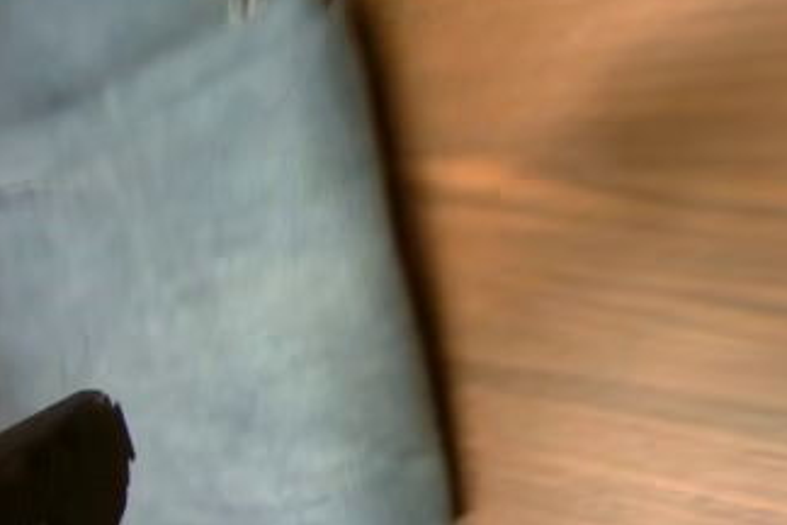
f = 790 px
* **the jeans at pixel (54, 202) separation from fingertips:** 308 mm
